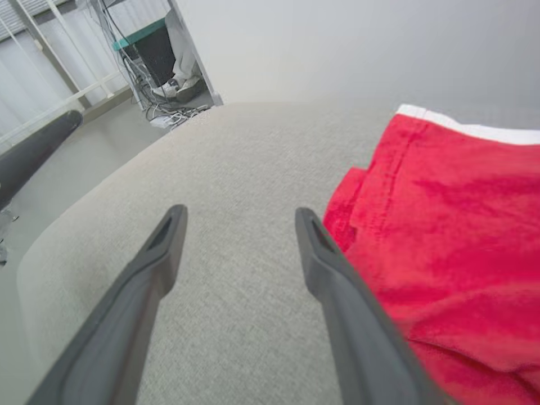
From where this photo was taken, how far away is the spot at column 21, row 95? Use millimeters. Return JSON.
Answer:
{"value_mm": 2354}
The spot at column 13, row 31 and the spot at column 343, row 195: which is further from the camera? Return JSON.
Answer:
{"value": "spot at column 13, row 31"}
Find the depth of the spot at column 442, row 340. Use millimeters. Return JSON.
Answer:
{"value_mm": 128}
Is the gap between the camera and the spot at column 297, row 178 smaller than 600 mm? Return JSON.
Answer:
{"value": true}
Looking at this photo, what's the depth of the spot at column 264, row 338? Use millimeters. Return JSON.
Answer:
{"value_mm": 180}
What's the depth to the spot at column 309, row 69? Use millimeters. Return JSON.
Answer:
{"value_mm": 751}
